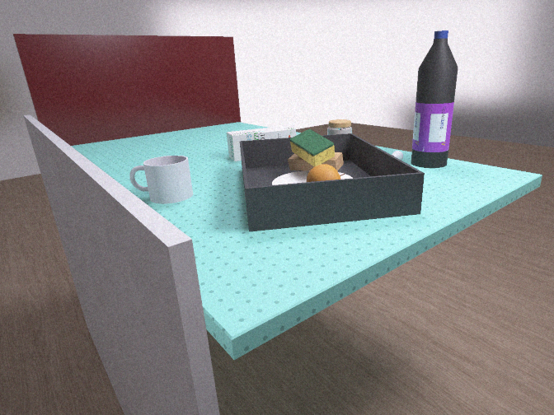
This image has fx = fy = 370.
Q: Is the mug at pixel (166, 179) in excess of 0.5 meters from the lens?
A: Yes
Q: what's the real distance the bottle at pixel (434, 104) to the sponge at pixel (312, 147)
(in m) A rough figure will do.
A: 0.31 meters or so.
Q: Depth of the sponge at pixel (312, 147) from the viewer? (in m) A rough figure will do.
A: Maybe 0.80 meters.
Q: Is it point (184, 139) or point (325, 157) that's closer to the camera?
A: Going with point (325, 157).
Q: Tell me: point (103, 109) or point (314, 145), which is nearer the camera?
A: Point (314, 145) is nearer the lens.
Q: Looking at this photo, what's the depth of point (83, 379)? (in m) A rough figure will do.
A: Roughly 1.38 meters.
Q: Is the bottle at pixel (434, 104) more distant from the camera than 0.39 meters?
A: Yes
